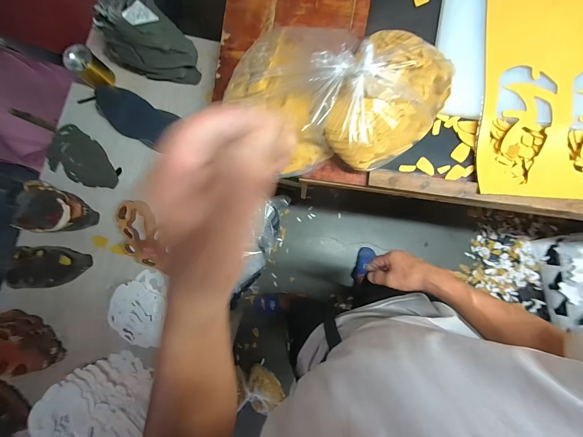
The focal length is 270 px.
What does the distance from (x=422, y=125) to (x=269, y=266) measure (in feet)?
3.476

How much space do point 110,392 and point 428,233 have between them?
1.423 metres

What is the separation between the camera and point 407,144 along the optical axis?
53.7 centimetres

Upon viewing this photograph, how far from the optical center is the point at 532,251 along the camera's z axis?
1.330m

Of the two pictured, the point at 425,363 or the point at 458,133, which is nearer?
the point at 425,363

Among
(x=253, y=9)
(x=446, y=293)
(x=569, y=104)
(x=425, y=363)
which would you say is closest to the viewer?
(x=425, y=363)

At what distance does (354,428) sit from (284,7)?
0.760 metres

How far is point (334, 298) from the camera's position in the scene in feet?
4.568

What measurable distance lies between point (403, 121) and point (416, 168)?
121 mm

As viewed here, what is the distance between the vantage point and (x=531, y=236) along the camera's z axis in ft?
4.402

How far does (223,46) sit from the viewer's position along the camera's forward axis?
23.65 inches

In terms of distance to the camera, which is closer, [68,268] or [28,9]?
[68,268]

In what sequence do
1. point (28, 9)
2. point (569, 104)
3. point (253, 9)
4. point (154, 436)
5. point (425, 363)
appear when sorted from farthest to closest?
1. point (28, 9)
2. point (253, 9)
3. point (569, 104)
4. point (425, 363)
5. point (154, 436)

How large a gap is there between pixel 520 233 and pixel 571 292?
12.31 inches

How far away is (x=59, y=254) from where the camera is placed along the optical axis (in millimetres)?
721

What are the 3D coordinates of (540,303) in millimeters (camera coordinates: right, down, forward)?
(1202, 412, 1295)

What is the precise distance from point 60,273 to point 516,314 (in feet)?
3.296

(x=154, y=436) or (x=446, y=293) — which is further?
(x=446, y=293)

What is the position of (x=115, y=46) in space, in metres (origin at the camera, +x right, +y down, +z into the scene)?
(-0.441, -0.432, 0.674)

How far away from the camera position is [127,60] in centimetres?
70.3

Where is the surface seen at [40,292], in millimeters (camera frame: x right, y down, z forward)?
(-672, 197, 720)

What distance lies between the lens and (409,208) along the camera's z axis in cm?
141.3

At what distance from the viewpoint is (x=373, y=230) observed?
4.656ft
